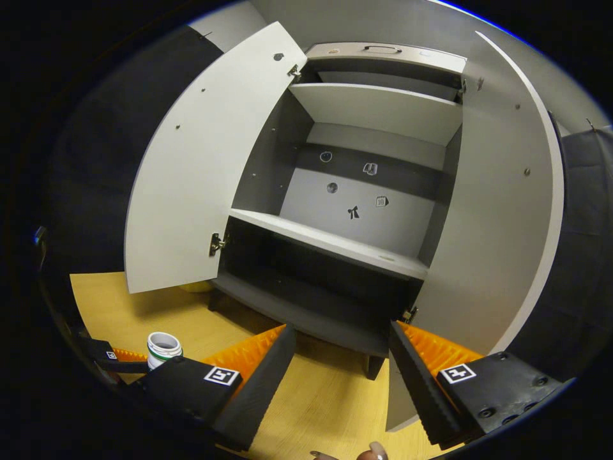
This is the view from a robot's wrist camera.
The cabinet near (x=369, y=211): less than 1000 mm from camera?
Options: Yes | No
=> Yes
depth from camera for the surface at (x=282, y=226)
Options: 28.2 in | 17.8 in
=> 17.8 in
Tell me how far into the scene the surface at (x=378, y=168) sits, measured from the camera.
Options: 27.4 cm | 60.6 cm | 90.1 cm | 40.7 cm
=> 60.6 cm
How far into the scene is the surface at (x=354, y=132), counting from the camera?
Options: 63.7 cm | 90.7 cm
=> 63.7 cm
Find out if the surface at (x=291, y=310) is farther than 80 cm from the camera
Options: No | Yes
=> No
